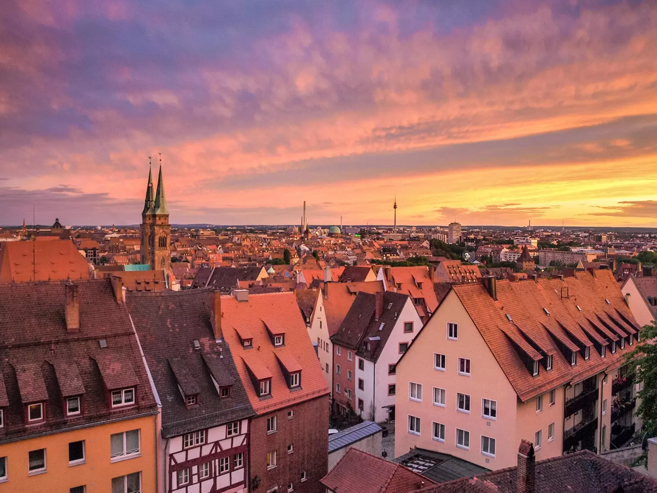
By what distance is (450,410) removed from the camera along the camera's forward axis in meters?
28.1

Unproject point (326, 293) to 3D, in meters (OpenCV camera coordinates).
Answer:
(-0.19, 5.01, 51.58)

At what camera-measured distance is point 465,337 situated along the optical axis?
27.6m

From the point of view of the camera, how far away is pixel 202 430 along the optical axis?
79.9 feet

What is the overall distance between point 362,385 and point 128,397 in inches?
936

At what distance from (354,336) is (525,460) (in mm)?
29610

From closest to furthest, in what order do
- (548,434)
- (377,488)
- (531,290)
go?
(377,488) → (548,434) → (531,290)

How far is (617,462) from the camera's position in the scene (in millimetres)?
27940

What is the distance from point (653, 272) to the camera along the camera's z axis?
67784 mm

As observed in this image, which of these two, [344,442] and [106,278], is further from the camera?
[344,442]

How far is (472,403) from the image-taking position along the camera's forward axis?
2712 centimetres

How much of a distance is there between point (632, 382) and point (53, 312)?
31.5m

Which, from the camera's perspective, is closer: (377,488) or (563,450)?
(377,488)

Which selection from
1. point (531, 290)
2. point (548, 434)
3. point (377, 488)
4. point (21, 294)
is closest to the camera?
point (377, 488)

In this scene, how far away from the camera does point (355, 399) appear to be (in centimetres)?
4340

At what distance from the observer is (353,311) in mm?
46738

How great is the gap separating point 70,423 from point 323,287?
33131mm

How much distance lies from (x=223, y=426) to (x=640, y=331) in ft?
76.0

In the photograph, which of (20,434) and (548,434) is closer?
(20,434)

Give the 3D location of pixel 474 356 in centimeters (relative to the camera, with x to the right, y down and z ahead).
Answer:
(801, 606, 2710)

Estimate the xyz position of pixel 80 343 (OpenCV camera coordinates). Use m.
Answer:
(-11.91, 4.66, 23.44)

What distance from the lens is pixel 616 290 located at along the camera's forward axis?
4385 centimetres

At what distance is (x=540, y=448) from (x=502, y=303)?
829 cm
